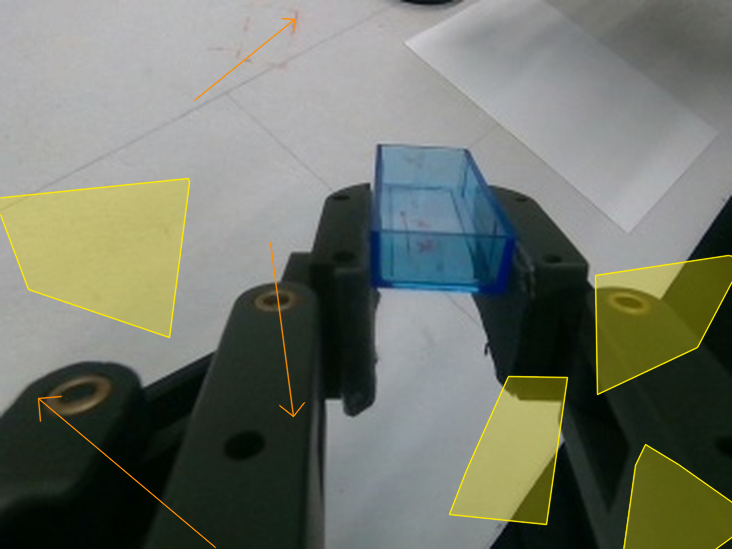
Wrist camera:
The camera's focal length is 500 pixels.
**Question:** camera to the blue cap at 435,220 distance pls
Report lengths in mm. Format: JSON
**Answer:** {"estimate_mm": 100}

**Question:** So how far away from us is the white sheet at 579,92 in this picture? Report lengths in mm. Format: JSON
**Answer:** {"estimate_mm": 259}

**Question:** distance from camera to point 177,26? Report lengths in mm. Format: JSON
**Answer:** {"estimate_mm": 236}

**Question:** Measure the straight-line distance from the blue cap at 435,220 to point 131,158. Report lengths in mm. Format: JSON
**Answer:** {"estimate_mm": 149}

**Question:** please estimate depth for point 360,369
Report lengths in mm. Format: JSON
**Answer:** {"estimate_mm": 89}

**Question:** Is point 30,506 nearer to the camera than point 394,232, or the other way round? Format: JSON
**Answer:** {"estimate": "point 30,506"}

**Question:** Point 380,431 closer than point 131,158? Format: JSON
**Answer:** {"estimate": true}

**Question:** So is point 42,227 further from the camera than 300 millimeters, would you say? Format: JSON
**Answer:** {"estimate": false}

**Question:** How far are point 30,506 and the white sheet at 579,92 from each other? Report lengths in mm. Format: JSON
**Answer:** {"estimate_mm": 284}

